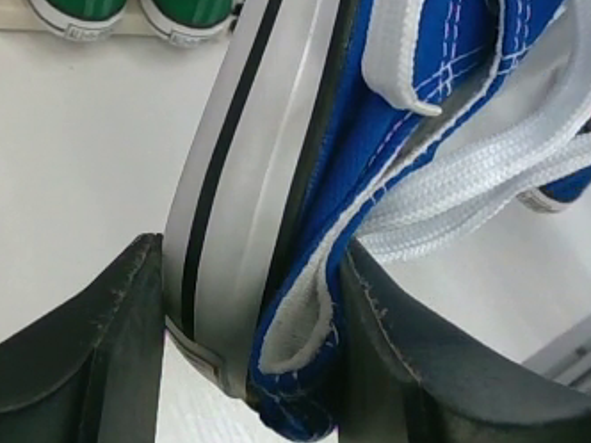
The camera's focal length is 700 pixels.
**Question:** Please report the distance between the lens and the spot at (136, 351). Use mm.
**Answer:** Approx. 104 millimeters

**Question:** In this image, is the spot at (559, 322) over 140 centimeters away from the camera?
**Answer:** No

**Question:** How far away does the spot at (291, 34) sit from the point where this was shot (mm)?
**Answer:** Approx. 120 millimeters

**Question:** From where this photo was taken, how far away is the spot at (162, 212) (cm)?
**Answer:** Approx. 47.5 centimeters

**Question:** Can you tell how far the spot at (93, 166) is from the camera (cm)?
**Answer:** Approx. 46.5 centimeters

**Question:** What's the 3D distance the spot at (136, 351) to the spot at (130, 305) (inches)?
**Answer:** Approx. 0.3 inches

